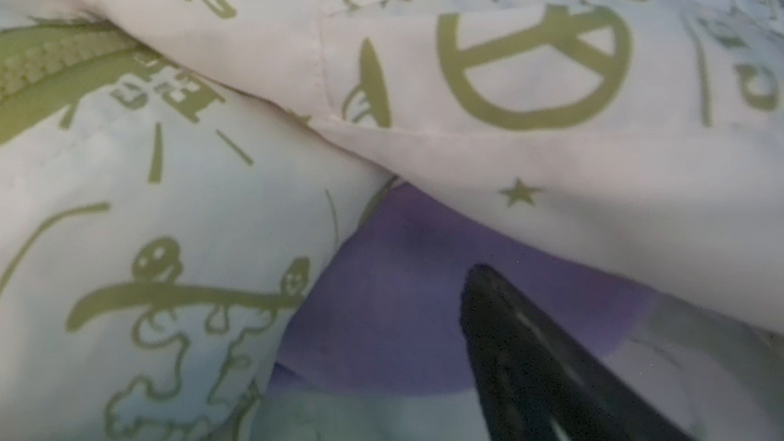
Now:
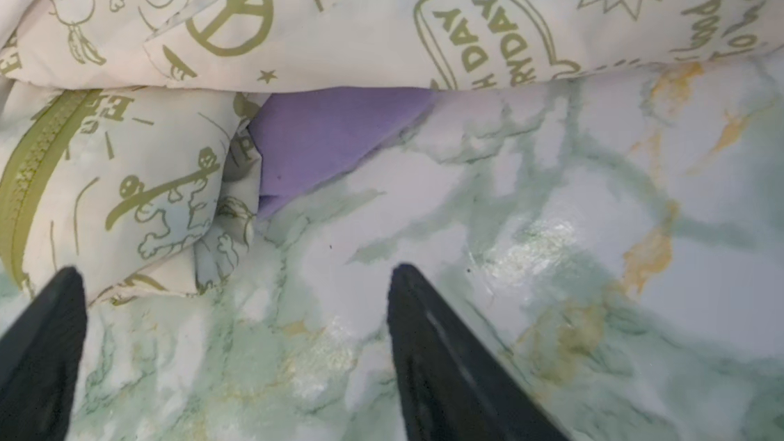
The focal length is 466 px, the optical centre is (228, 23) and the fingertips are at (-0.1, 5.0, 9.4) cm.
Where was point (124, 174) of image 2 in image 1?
[160, 229]
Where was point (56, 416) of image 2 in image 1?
out of view
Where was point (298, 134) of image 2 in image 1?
[379, 288]
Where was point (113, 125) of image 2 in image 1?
[175, 120]
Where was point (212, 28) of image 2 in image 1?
[488, 53]
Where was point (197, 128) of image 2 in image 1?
[311, 214]
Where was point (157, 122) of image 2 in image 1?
[258, 165]
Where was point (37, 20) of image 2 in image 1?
out of view
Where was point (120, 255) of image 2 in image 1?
[65, 402]
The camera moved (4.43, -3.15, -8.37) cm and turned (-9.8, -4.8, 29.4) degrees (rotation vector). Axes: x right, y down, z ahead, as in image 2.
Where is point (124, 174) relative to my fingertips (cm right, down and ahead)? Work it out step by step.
In image 1: (160, 229)
Lens distortion: small
Corrected for the turn = (160, 229) rotated by (9.8, 4.8, -29.4) degrees = (285, 139)
Parallax in x = 285 - 124 = 161 px
Pixels from centre = 285 - 228 = 57 px
Depth = (focal length × move right - pixels from centre × move ahead) / parallax = (466 × 4.43 - 57 × (-8.37)) / 161 = (2064.38 - (-477.09)) / 161 = 2541.47 / 161 = 15.8 cm
Right of the camera ≈ -3.5 cm
Down from the camera ≈ 4.8 cm
Offset = (right, down, depth) - fingertips = (-3.5, 4.8, 15.8) - (-0.1, 5.0, 9.4) = (-3.4, -0.2, 6.4) cm
Would closing now pinch that exact spot? no
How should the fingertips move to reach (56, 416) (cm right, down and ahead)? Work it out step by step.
In image 1: out of view, so can't triangulate
Depth ≈ 7.8 cm
Right of the camera ≈ -2.9 cm
Down from the camera ≈ 6.2 cm
Offset = (right, down, depth) - fingertips = (-2.9, 6.2, 7.8) - (-0.1, 5.0, 9.4) = (-2.8, 1.2, -1.6) cm
Would closing now pinch that exact spot? maybe
